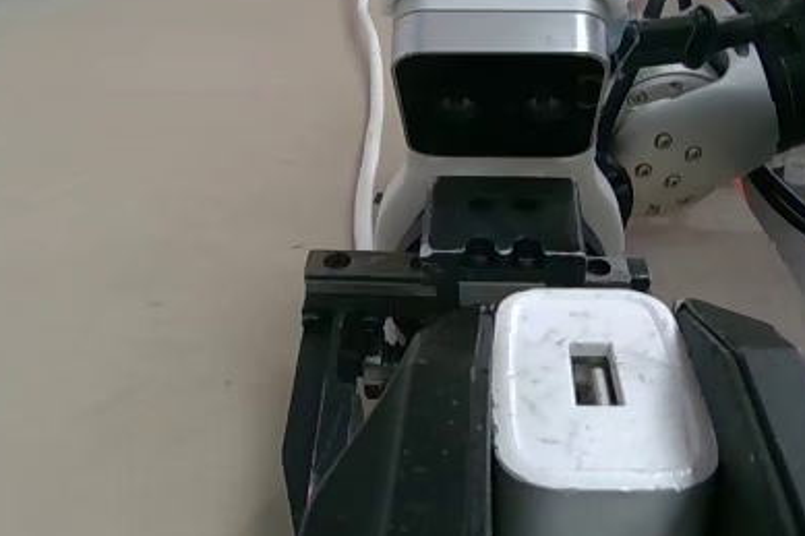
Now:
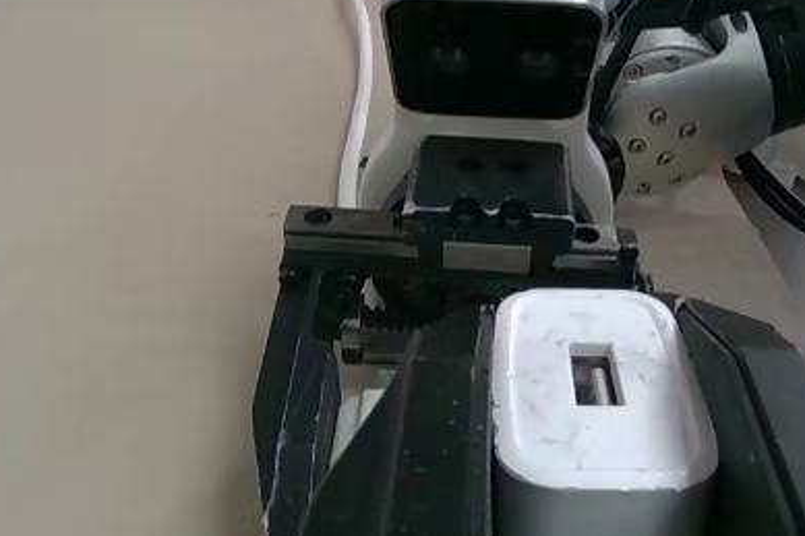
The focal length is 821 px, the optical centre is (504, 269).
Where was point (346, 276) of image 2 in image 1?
[367, 317]
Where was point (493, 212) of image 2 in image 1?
[506, 251]
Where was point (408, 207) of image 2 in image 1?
[425, 250]
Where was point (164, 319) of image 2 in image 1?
[190, 354]
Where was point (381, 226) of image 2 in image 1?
[399, 268]
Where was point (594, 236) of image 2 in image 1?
[606, 269]
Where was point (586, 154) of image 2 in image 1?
[595, 186]
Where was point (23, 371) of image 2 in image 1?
[55, 411]
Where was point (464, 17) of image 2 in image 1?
[474, 61]
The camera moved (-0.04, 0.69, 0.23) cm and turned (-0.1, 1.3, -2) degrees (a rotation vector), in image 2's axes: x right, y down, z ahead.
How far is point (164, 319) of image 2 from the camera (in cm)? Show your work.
Match in image 1: (190, 354)
Lens distortion: small
With the camera's turn undone = (190, 354) rotated by (0.1, -1.3, 2) degrees = (166, 342)
Parallax in y = 342 − 319 = 23 px
Pixels from centre = 342 − 269 = 73 px
Depth = (focal length × move down − pixels from centre × move ahead) ÷ parallax = (821 × 0.69 − 73 × 0.23) ÷ 23 = (566.49 − 16.79) ÷ 23 = 549.7 ÷ 23 = 23.9 cm
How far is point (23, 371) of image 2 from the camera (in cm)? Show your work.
Match in image 1: (55, 411)
Lens distortion: small
With the camera's turn undone = (55, 411) rotated by (0.1, -1.3, 2) degrees = (26, 395)
Parallax in y = 395 − 371 = 24 px
Pixels from centre = 395 − 269 = 126 px
Depth = (focal length × move down − pixels from centre × move ahead) ÷ parallax = (821 × 0.69 − 126 × 0.23) ÷ 24 = (566.49 − 28.98) ÷ 24 = 537.51 ÷ 24 = 22.4 cm
